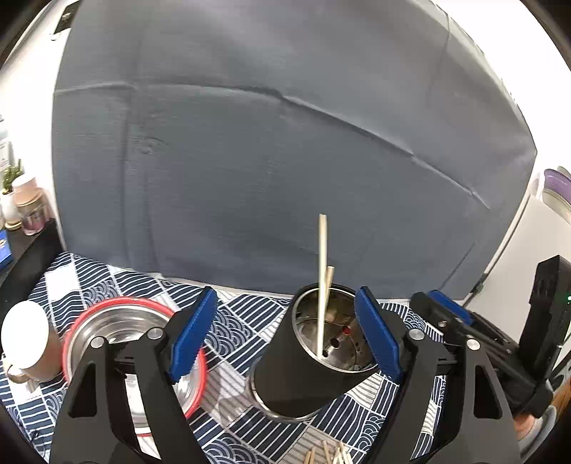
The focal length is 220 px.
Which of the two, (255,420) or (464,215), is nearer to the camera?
(255,420)

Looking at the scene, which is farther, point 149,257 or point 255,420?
point 149,257

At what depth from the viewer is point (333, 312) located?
0.223 m

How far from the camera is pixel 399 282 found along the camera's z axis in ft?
1.447

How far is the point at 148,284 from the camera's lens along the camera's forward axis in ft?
1.044

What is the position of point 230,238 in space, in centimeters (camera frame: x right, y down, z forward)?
(-8.0, 0.9, 32.0)

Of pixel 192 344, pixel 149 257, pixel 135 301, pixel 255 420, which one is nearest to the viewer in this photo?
pixel 192 344

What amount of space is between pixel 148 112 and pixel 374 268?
45.2cm

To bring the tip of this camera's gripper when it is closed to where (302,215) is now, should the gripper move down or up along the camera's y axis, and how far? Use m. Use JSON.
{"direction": "up", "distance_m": 0.060}

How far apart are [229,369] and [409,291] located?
444mm

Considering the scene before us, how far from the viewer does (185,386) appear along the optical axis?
181 mm

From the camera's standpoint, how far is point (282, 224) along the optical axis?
318 millimetres

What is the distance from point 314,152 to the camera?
266 mm

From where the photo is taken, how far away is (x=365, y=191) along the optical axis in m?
0.305

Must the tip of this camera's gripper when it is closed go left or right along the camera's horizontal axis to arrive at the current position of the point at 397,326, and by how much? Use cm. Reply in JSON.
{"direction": "right", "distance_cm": 5.2}

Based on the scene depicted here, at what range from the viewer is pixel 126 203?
0.866 feet

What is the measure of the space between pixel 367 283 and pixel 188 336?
40.5 cm

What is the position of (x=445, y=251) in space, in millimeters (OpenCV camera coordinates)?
(377, 45, 413)

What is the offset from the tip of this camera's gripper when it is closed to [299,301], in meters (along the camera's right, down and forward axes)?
(0.014, 0.027, 0.059)

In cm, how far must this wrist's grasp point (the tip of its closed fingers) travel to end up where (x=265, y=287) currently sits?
26.3

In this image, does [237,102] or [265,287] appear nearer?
[237,102]

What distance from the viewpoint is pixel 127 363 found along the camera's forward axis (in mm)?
60

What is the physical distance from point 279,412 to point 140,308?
8.52 inches

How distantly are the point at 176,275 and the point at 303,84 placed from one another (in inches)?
13.81

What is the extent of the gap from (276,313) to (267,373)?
0.171m

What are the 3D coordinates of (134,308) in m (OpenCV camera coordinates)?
(-0.193, 0.098, 0.222)

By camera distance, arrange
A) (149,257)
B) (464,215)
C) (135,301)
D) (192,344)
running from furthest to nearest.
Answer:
(464,215) > (149,257) > (135,301) > (192,344)
